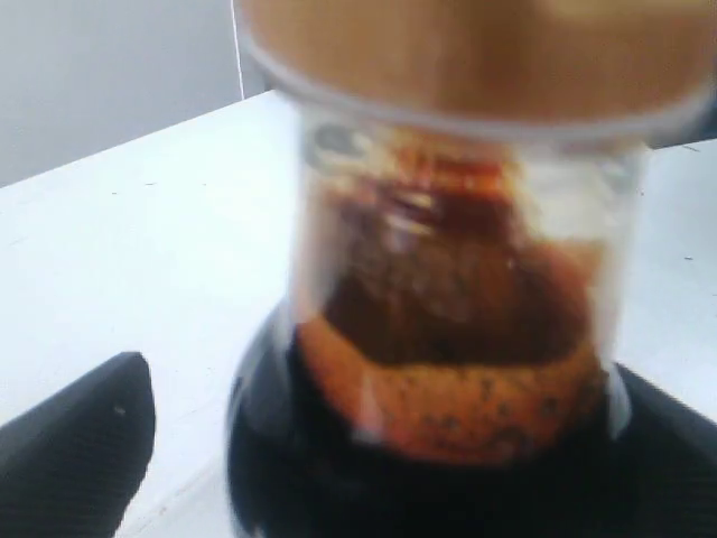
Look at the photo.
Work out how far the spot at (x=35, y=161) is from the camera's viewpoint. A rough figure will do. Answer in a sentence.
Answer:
Measured from the camera, the spot at (x=35, y=161) is 32 inches away.
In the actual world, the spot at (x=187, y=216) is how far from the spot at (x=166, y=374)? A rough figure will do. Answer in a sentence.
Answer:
As the crow flies, the spot at (x=187, y=216) to the spot at (x=166, y=374) is 6 inches.
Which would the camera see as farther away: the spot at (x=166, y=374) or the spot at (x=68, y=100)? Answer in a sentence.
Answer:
Ranking the spot at (x=166, y=374) and the spot at (x=68, y=100) by depth, the farther comes out as the spot at (x=68, y=100).
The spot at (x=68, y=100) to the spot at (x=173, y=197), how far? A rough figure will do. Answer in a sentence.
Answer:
distance from the spot at (x=68, y=100) to the spot at (x=173, y=197) is roughly 20 inches
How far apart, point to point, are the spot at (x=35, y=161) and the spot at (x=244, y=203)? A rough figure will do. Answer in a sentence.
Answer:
Going straight from the spot at (x=35, y=161) to the spot at (x=244, y=203) covers 22 inches.
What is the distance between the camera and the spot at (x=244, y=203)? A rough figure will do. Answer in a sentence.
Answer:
The spot at (x=244, y=203) lies at roughly 16 inches from the camera.
